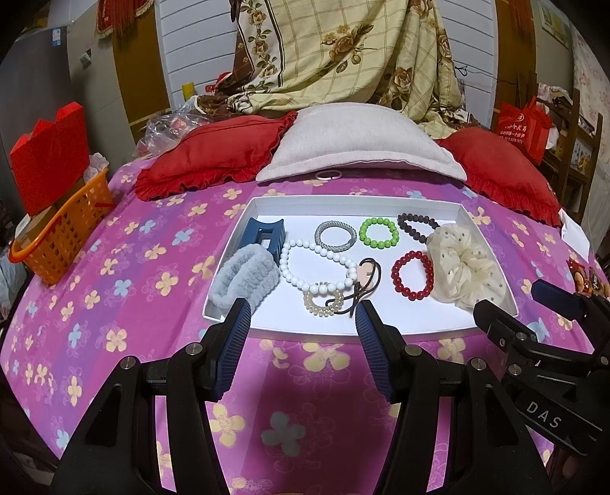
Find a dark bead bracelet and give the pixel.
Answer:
(415, 226)

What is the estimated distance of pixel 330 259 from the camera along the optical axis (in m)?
0.290

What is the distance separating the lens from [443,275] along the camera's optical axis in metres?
0.222

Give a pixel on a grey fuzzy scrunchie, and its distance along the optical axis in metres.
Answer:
[244,280], 0.222 metres

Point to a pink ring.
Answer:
(327, 175)

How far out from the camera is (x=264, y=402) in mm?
174

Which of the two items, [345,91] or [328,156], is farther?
[345,91]

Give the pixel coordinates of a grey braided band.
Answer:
(336, 236)

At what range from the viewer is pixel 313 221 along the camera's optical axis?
1.142 feet

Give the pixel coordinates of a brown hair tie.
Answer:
(362, 284)

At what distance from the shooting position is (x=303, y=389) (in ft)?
0.597

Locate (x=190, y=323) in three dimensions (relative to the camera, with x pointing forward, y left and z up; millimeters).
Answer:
(233, 125, -84)

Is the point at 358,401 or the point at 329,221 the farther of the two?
the point at 329,221

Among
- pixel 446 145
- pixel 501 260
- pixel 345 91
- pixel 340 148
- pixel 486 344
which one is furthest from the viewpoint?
pixel 345 91

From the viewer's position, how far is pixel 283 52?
28.36 inches

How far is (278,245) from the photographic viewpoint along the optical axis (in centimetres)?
28.4

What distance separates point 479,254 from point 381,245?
0.442ft

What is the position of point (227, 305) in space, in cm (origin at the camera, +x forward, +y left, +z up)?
(20.8, 7.0, -5.2)

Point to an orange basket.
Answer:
(61, 236)

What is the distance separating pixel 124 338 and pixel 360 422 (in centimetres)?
28.1

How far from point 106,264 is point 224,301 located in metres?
0.298

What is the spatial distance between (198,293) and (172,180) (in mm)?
338

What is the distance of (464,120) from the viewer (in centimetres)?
76.0
